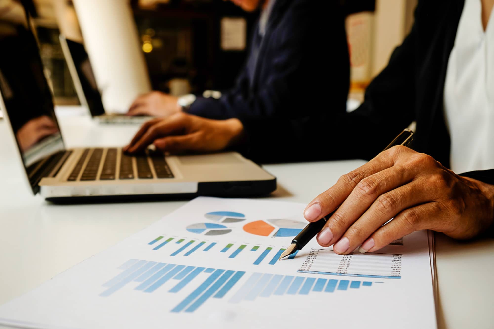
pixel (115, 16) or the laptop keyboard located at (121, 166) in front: the laptop keyboard located at (121, 166)
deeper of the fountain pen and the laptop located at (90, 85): the laptop
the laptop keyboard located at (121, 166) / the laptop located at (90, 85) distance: 0.71 metres
